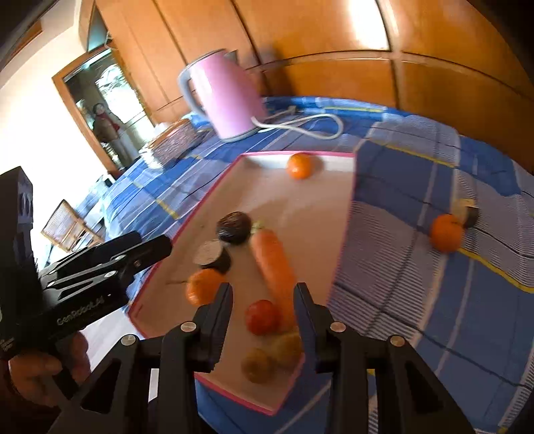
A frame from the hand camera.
Input: In the camera's frame, with x right, y down, z forward, what is the (x, y, z) position of the carrot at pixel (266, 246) in mm?
Output: (4, 13, 191)
